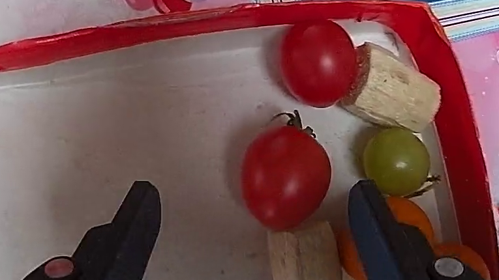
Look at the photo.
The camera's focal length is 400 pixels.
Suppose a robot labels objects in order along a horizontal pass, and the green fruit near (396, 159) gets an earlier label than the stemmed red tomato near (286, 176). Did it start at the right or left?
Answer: Right.
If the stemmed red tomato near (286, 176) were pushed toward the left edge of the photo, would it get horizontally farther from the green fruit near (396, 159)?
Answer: Yes.
